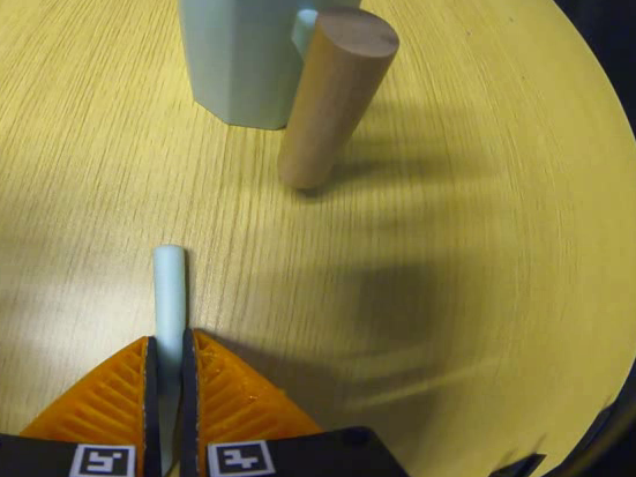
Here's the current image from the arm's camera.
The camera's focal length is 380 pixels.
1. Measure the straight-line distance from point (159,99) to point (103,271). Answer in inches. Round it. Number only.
4
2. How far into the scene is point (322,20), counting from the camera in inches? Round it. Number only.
3
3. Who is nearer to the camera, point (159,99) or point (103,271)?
point (103,271)
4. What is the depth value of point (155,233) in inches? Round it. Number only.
6
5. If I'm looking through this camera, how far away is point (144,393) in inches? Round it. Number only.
4
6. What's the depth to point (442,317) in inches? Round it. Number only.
7
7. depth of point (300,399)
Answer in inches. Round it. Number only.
6
